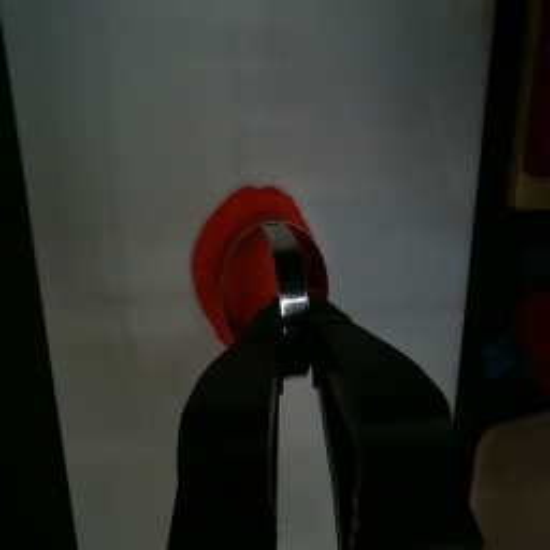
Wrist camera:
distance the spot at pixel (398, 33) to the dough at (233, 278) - 14.6cm
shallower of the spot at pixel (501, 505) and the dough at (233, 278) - the dough at (233, 278)
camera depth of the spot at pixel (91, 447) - 20.5cm
